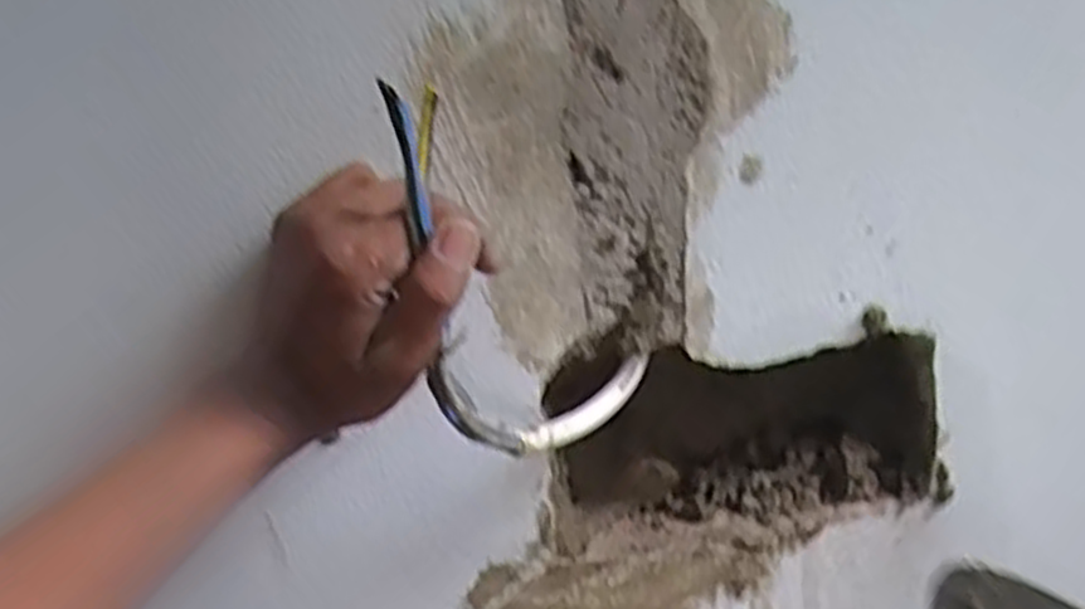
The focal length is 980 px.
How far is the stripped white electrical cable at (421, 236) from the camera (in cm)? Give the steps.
Edge pixels: (376, 83), (628, 401)
Real span: about 17.1 cm
Span in the image = sqrt((628 - 376)^2 + (401 - 83)^2) = 406 px
Depth = focal length * real span / span in the image = 980 * 17.1 / 406 = 41.3 cm
